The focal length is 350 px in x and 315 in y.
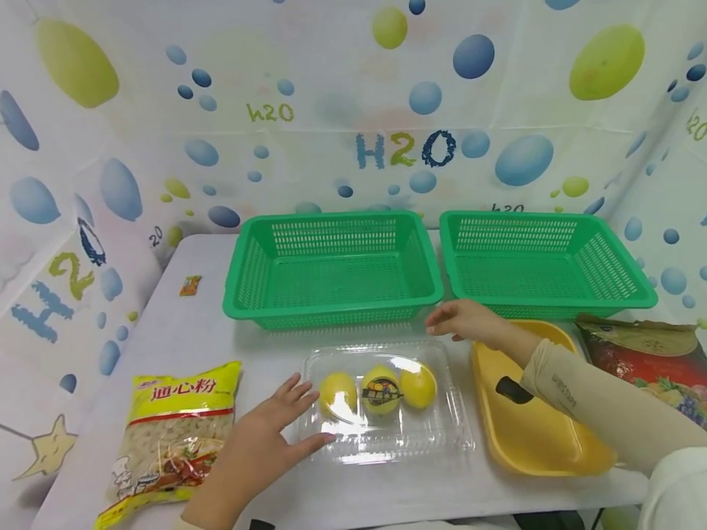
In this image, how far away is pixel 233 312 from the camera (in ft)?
1.797

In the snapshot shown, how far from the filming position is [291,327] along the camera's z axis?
635 millimetres

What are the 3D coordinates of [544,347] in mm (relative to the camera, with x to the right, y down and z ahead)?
(211, 102, 368)

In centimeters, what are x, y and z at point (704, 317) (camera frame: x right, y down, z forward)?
(62.7, 10.5, 56.7)

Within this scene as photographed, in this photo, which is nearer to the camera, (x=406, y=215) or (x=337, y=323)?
(x=337, y=323)

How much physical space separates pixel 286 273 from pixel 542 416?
1.710 feet

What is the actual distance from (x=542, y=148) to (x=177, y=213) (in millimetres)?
816

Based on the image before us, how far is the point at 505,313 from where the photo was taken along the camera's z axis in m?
0.631

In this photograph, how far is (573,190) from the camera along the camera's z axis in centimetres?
75.2

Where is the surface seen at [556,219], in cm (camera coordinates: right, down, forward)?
(44.0, -11.1, 72.3)

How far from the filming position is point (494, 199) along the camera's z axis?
2.594ft

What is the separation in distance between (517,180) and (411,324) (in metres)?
0.440

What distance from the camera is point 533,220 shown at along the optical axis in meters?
0.728

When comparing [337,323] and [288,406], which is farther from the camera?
[337,323]

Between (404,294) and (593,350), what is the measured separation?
0.343 m

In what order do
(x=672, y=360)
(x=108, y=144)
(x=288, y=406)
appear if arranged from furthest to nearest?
1. (x=108, y=144)
2. (x=672, y=360)
3. (x=288, y=406)

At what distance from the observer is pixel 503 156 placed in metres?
0.708

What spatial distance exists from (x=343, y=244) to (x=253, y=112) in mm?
338

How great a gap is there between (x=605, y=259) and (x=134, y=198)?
92.5cm

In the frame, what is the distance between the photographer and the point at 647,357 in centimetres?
52.1

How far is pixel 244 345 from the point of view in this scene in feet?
2.057

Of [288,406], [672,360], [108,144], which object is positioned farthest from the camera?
[108,144]
